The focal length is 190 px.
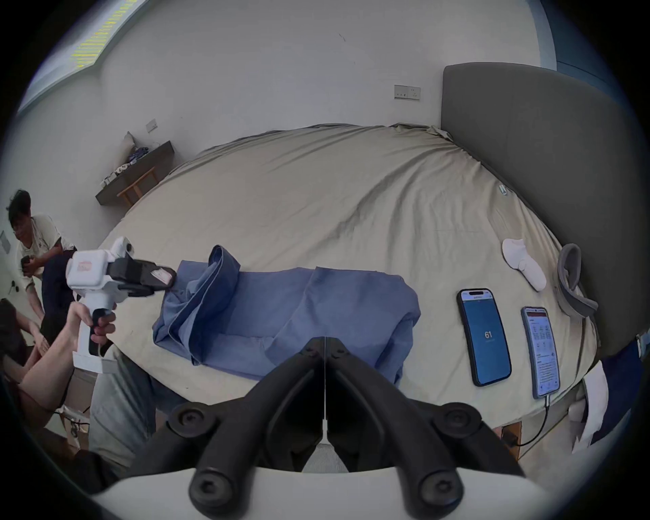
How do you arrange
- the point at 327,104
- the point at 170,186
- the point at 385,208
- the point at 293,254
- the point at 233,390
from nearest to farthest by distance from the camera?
the point at 233,390
the point at 293,254
the point at 385,208
the point at 170,186
the point at 327,104

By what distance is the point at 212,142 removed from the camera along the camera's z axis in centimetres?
124.9

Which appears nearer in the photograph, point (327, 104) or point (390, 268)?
point (390, 268)

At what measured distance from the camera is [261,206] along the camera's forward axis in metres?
0.48

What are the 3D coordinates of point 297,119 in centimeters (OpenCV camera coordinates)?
(-19.4, -99.6, 112.1)

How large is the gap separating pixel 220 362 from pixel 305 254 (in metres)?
0.22

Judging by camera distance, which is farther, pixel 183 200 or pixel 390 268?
pixel 183 200

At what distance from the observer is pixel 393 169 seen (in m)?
0.55

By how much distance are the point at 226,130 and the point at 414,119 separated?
141.2 centimetres

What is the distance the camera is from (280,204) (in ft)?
1.54

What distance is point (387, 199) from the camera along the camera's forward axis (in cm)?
43.6

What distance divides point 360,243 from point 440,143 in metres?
0.91

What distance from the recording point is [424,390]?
177 mm

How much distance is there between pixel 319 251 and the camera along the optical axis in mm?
345

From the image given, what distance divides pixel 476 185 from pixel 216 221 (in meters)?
0.80

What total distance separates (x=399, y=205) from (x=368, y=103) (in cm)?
108.2

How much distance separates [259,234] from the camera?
400mm

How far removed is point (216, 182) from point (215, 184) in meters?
0.01

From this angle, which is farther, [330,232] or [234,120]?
[234,120]

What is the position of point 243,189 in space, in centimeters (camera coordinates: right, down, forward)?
(-26.9, -23.6, 57.4)

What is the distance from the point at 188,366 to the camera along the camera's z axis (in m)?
0.22

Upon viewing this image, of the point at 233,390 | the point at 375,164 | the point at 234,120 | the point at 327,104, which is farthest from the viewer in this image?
the point at 234,120

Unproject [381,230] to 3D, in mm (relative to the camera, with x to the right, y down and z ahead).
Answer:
(111, -60, 366)
